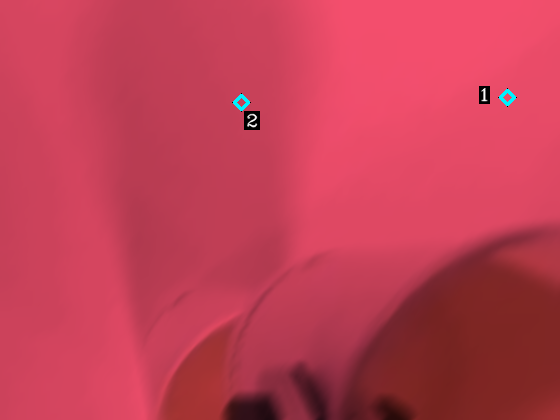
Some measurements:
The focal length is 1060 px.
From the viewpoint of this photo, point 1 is 39.7 centimetres away.
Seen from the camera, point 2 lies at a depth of 37.0 centimetres.
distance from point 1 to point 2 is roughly 9.7 centimetres
